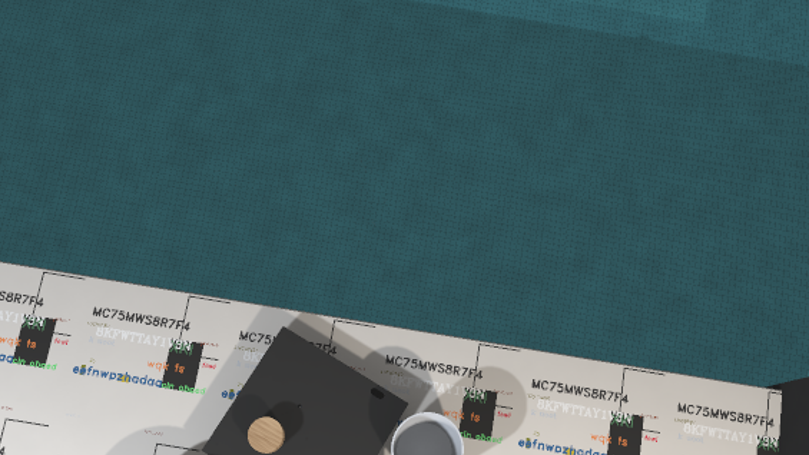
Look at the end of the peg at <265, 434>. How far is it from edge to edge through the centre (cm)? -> 4
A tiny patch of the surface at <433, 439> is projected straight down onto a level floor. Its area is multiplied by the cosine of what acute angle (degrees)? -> 0
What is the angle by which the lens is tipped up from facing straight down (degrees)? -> 16
